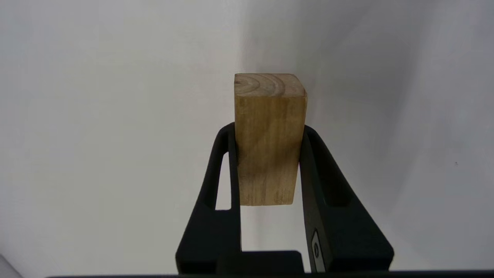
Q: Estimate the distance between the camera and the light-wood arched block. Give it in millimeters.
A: 108 millimeters.
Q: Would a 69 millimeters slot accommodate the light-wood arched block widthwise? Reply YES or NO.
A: YES.
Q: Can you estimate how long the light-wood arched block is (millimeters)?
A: 65 millimeters.
